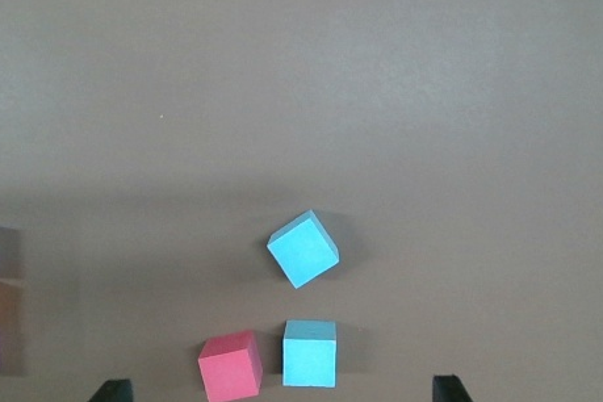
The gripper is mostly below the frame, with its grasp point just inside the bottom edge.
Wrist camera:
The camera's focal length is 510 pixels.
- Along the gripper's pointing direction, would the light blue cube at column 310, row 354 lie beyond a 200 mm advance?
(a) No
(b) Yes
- b
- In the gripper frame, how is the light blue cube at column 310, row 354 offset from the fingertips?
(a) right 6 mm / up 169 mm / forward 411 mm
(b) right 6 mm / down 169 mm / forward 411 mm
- b
